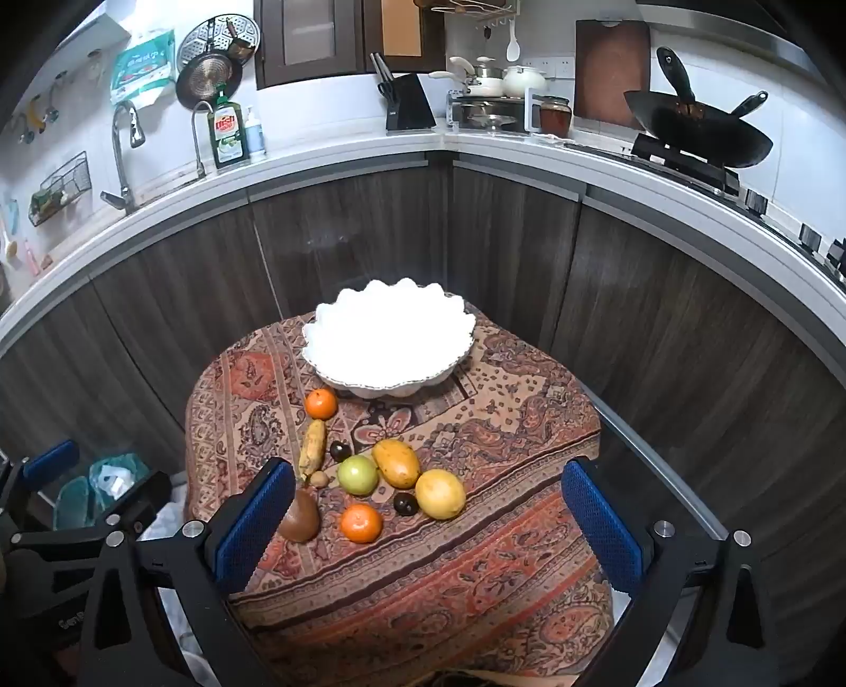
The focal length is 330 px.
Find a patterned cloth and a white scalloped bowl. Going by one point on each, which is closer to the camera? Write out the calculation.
Patterned cloth: at (503, 587), depth ≈ 28.0 cm
White scalloped bowl: at (383, 340), depth ≈ 58.9 cm
Comparison: 28.0 < 58.9
Answer: patterned cloth
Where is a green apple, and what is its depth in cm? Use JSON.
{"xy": [357, 473], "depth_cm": 36.0}
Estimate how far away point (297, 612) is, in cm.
25.9
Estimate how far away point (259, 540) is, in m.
0.080
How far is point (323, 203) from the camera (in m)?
0.595
